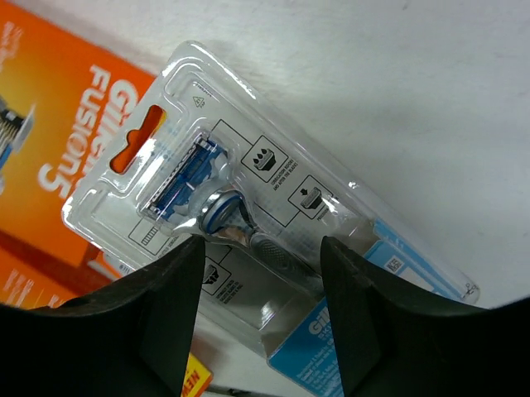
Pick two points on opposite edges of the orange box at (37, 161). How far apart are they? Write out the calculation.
True size ≈ 9.8 cm
Edges: (14, 237), (77, 38)
Size in the image = √((77 - 14)² + (237 - 38)²) = 209 px
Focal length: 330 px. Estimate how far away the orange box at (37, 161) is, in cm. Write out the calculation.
Depth = focal length · true size / size in the image = 330 · 9.8 / 209 = 15.5 cm
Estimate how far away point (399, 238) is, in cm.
14.6
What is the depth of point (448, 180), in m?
0.161
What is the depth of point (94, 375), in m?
0.058
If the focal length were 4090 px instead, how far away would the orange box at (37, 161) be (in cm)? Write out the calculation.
Depth = focal length · true size / size in the image = 4090 · 9.8 / 209 = 191.8 cm
